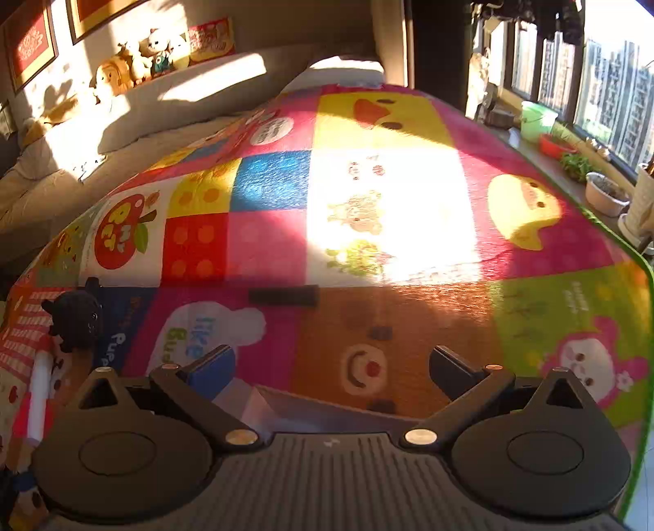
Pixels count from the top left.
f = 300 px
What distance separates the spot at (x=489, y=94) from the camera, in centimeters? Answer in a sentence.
In this image, the depth of the spot at (x=489, y=94) is roughly 184.0 centimeters.

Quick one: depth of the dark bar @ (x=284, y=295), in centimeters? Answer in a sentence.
The z-distance from the camera to the dark bar @ (x=284, y=295) is 32.6 centimeters.

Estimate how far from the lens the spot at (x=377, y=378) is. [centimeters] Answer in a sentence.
In camera coordinates, the spot at (x=377, y=378) has a depth of 25.1 centimeters.

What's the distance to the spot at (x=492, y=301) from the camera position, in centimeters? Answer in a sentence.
Relative to the camera, the spot at (x=492, y=301) sits at a depth of 28.5 centimeters.

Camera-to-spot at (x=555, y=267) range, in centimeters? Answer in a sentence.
The spot at (x=555, y=267) lies at roughly 28.7 centimeters from the camera.

